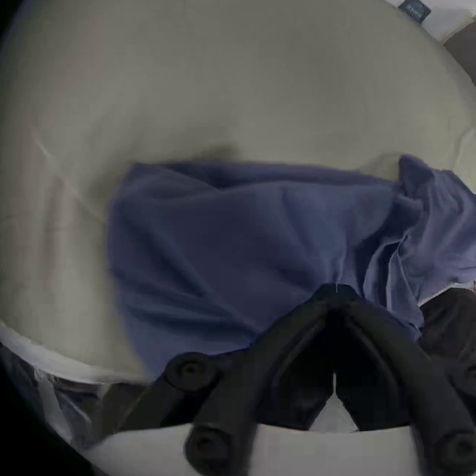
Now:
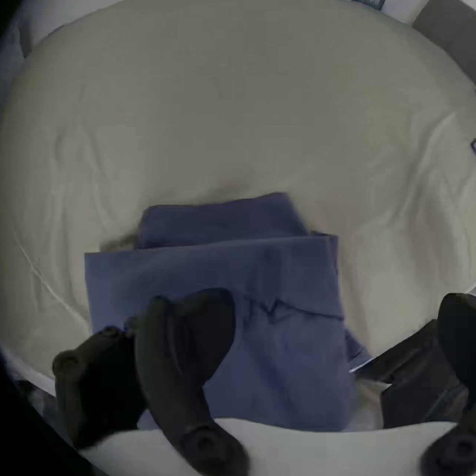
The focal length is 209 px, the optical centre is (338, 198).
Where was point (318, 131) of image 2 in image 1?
[404, 114]
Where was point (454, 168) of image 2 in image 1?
[473, 171]
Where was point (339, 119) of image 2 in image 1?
[414, 111]
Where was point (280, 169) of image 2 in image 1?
[387, 133]
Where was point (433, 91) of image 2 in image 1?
[461, 108]
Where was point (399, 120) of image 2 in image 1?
[444, 124]
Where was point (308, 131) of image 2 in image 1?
[399, 112]
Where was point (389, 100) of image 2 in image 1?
[438, 107]
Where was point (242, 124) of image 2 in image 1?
[358, 89]
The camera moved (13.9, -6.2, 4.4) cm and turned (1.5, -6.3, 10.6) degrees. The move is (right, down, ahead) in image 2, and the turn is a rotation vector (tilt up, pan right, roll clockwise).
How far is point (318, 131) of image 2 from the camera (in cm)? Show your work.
Match in image 1: (404, 114)
Lens distortion: too large to triangulate
Depth: about 25.8 cm
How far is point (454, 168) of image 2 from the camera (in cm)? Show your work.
Match in image 1: (473, 171)
Lens distortion: too large to triangulate
Depth: about 37.2 cm
